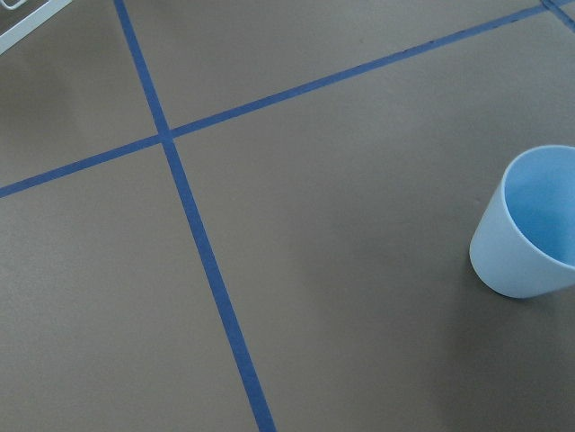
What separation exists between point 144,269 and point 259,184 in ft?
0.36

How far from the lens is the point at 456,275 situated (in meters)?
0.30

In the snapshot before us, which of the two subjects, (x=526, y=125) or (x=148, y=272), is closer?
(x=148, y=272)

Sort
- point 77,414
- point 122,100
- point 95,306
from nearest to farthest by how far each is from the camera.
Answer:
point 77,414
point 95,306
point 122,100

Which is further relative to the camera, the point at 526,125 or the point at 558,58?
the point at 558,58

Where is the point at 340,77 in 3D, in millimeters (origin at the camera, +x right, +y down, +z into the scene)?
(48, -129, 383)

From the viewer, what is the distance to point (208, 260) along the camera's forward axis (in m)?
0.31

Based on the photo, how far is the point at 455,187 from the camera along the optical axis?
0.33 metres

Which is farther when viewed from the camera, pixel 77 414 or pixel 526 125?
pixel 526 125

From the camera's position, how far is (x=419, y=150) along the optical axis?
0.34 meters

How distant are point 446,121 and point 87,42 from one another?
0.35 m

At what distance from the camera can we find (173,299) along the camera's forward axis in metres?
0.30

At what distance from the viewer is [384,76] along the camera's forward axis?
0.38 metres

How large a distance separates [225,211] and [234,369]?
11.7 centimetres

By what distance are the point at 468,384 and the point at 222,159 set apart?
24.4cm

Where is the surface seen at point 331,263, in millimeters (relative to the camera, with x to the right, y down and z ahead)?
(31, 33, 305)

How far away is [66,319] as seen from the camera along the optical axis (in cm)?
29.4

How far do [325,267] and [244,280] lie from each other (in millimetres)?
59

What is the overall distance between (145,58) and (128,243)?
0.632 ft

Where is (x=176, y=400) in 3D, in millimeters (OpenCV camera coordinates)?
(-72, 116, 268)

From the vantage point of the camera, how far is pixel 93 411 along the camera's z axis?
0.877ft

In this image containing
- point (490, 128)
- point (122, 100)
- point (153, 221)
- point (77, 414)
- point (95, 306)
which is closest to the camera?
point (77, 414)

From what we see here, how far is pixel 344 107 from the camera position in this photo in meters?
0.37
